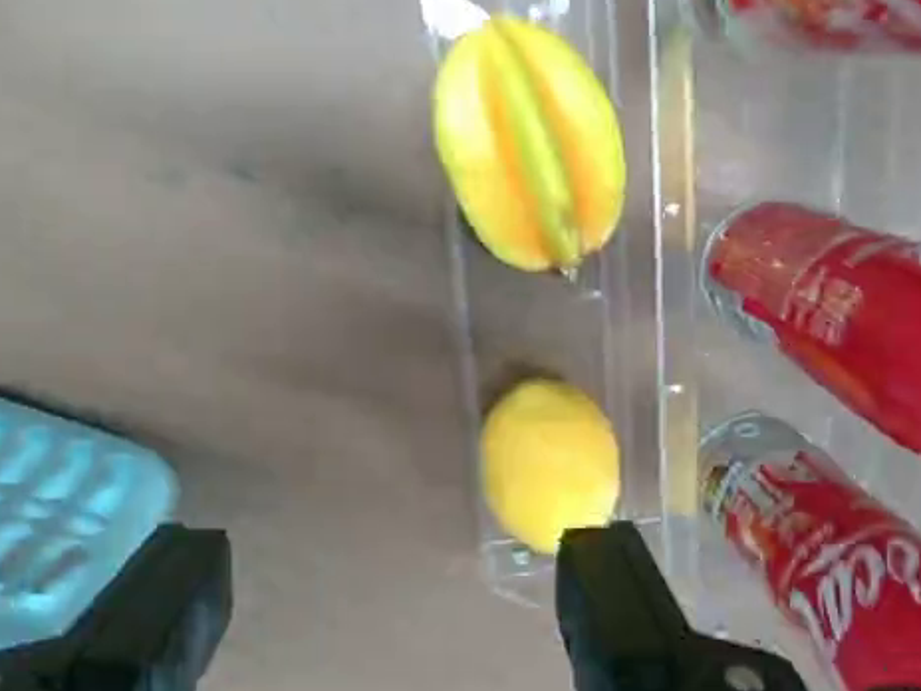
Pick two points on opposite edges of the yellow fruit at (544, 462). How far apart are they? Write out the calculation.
True size ≈ 6.8 cm
Edges: (484, 497), (610, 425)
Size in pixels = √((610 − 484)² + (497 − 425)²) = 145 px
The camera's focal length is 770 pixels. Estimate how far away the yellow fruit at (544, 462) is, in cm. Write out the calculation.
Distance = focal length × true size / size in pixels = 770 × 6.8 / 145 = 36.1 cm
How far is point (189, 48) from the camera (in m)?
0.32
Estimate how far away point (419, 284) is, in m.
0.36
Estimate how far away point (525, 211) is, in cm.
30.5
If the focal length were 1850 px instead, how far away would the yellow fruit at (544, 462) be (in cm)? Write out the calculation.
Distance = focal length × true size / size in pixels = 1850 × 6.8 / 145 = 86.8 cm
